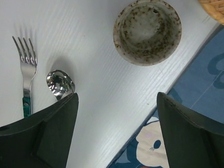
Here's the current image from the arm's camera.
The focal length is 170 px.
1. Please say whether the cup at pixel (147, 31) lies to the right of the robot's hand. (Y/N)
Y.
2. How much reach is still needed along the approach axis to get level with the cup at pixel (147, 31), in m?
0.097 m or so.
